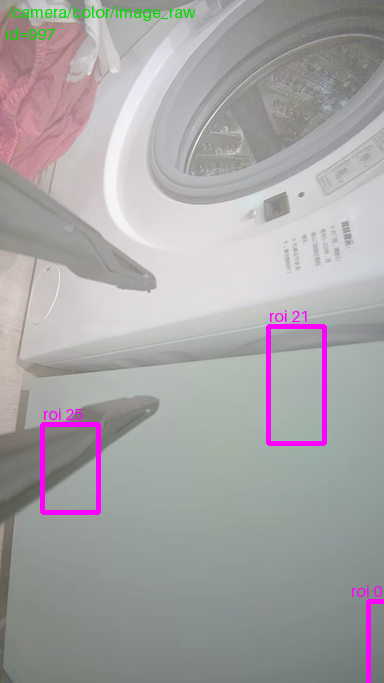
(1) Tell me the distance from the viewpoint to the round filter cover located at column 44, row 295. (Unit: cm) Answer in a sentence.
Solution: Along the camera's viewing axis, the round filter cover located at column 44, row 295 is 44.4 centimeters out.
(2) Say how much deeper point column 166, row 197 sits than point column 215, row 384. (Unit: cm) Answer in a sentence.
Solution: The camera's distance to point column 166, row 197 is greater than its distance to point column 215, row 384 by 12.0 centimeters.
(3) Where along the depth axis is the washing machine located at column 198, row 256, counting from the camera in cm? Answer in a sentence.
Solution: The estimated depth of the washing machine located at column 198, row 256 from the camera is 25.6 centimeters.
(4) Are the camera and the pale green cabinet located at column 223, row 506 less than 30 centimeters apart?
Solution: Yep.
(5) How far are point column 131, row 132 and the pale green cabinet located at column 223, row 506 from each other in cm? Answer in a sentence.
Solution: Point column 131, row 132 and the pale green cabinet located at column 223, row 506 are 54.5 centimeters apart.
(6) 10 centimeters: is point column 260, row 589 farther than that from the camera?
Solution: Yep.
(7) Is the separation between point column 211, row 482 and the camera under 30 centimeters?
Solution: Yep.
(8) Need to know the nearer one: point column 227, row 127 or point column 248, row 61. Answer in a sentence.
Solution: Measured from the camera, the closer of point column 227, row 127 and point column 248, row 61 is point column 248, row 61.
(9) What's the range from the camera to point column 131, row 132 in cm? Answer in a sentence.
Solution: In this image, the depth of point column 131, row 132 is roughly 43.2 centimeters.
